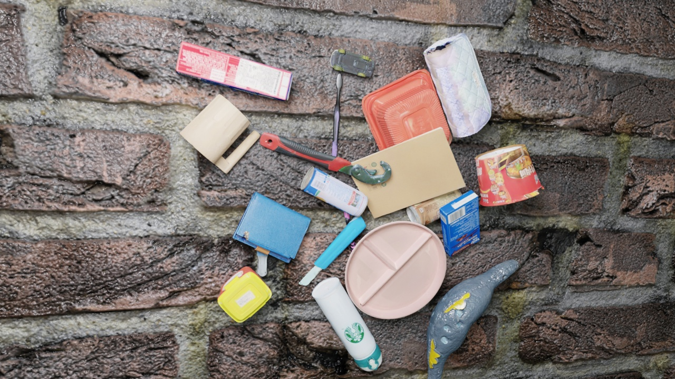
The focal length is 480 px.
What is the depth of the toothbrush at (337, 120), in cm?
99.8
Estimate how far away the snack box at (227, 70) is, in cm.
90.4
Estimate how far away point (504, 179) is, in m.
1.014
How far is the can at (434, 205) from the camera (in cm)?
106.7
